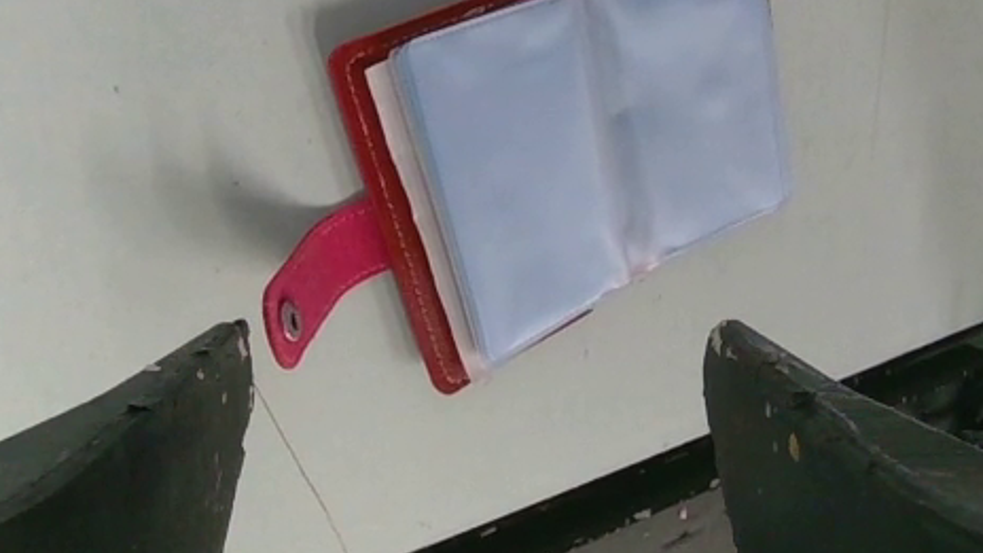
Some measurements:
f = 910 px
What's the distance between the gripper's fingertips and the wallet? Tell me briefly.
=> Distance from the fingertips to the wallet: 12.5cm.
